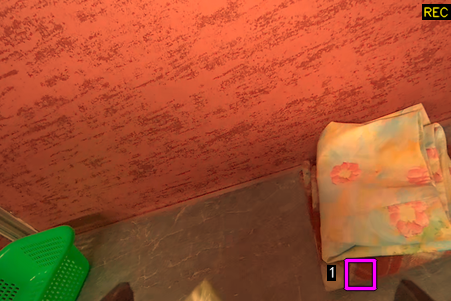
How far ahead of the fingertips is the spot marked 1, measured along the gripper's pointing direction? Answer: 18.9 centimetres along the approach axis.
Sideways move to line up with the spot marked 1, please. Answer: I'd say 13.8 centimetres to the right.
